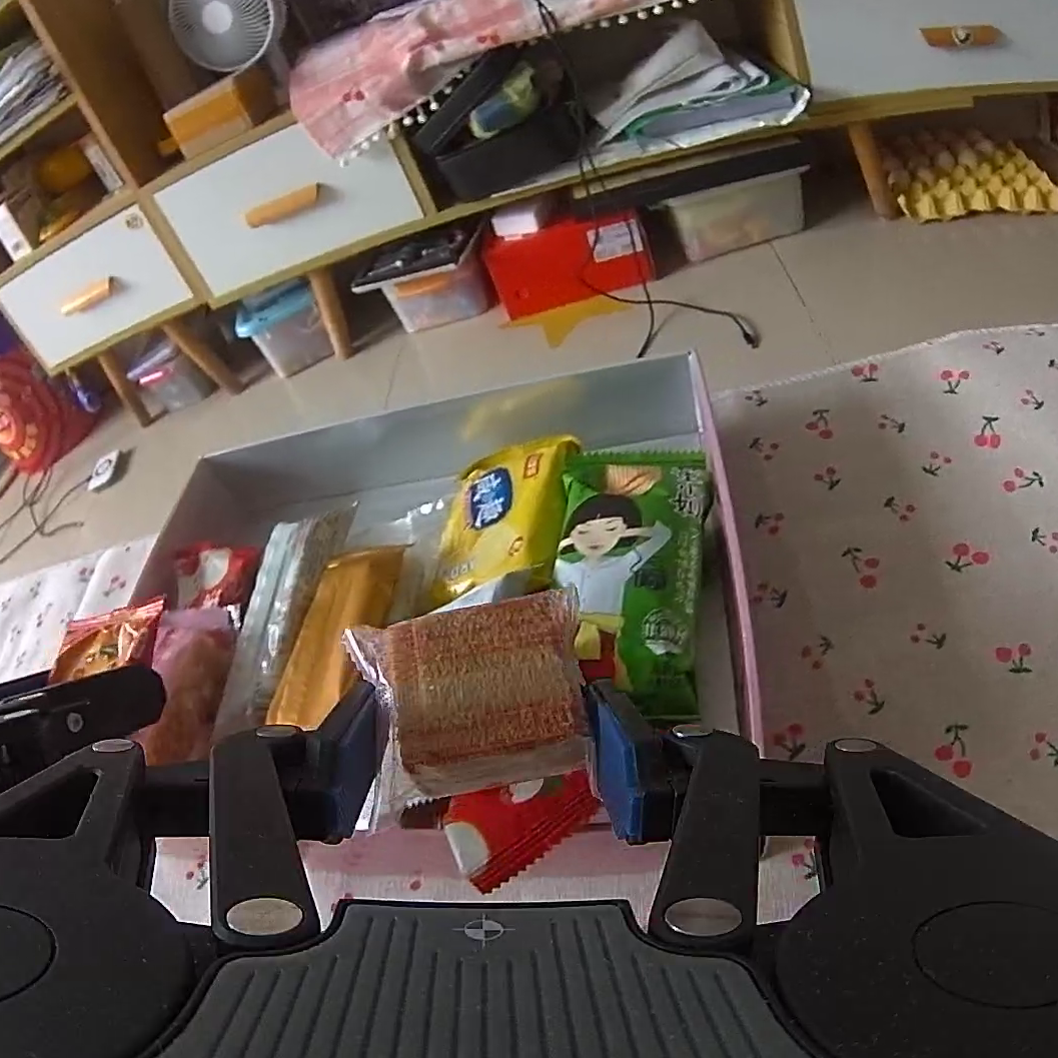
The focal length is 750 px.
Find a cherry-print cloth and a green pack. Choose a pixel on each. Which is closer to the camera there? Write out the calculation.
Cherry-print cloth: pixel (1009, 571), depth ≈ 22.1 cm
Green pack: pixel (636, 507), depth ≈ 24.8 cm
Comparison: 22.1 < 24.8
Answer: cherry-print cloth
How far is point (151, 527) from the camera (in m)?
1.068
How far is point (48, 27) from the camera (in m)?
0.742
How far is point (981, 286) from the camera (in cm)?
78.0
